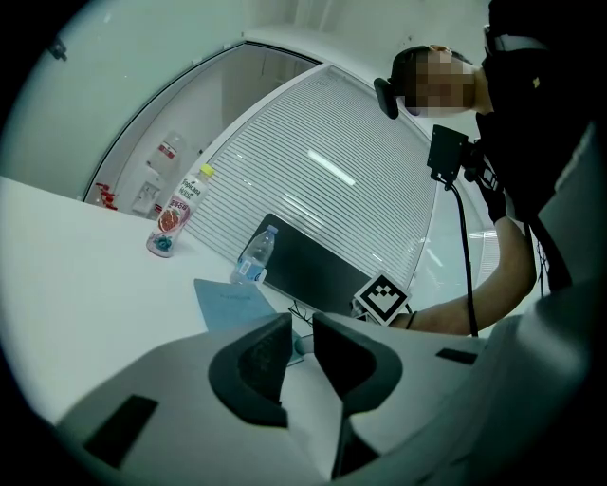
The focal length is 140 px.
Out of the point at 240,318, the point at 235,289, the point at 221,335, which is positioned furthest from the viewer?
the point at 235,289

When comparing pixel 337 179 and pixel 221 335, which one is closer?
pixel 221 335

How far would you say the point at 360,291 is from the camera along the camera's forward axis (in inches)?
7.68

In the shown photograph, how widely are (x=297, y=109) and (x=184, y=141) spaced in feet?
5.108

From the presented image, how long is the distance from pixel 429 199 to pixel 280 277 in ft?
3.659

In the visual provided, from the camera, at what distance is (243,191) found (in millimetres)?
583

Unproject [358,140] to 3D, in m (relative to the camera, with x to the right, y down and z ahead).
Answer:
(0.339, -0.609, 0.712)

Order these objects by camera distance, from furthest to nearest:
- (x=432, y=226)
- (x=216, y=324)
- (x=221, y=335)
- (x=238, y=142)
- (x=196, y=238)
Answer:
(x=432, y=226), (x=238, y=142), (x=196, y=238), (x=216, y=324), (x=221, y=335)

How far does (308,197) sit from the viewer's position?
2.086 feet

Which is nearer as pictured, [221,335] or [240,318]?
[221,335]

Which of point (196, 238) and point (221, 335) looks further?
point (196, 238)

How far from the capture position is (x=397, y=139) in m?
0.786

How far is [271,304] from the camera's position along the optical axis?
39.9 cm

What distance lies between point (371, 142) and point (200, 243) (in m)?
1.062

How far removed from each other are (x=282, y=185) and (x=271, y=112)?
0.470 metres

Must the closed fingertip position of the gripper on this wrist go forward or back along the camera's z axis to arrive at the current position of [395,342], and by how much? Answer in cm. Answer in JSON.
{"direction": "back", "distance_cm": 5.7}

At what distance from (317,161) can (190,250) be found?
0.658 m

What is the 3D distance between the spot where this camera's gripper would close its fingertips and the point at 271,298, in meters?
0.373

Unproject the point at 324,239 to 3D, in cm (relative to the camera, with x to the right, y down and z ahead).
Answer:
(10.4, -1.2, 64.0)

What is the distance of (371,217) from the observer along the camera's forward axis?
0.692 metres

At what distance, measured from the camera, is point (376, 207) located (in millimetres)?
702

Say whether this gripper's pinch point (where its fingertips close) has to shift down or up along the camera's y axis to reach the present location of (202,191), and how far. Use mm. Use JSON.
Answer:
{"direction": "up", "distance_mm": 160}

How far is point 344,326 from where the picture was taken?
7.6 cm

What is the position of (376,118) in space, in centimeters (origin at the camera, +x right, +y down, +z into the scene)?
(52.9, -88.7, 76.2)

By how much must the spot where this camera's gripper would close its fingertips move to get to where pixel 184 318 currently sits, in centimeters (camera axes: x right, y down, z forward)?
(-16.5, 4.8, 3.6)

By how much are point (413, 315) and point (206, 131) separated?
255.0 centimetres

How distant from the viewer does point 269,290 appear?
507 mm
